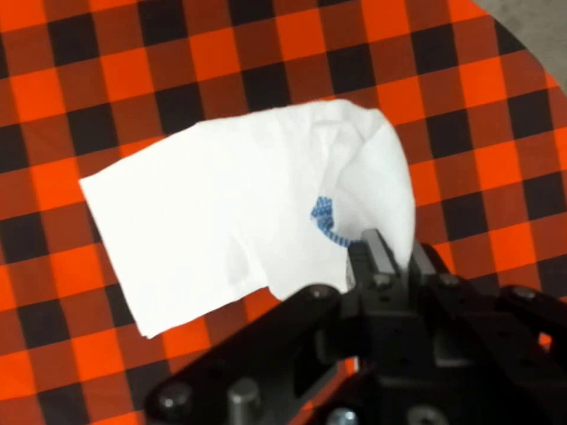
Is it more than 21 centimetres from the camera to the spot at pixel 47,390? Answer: Yes
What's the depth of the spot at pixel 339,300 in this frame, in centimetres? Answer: 12 centimetres
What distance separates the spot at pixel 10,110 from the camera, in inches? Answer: 16 inches
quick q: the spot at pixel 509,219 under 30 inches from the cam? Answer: Yes
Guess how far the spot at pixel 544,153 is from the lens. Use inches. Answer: 16 inches
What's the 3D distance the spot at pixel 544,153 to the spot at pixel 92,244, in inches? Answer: 17 inches
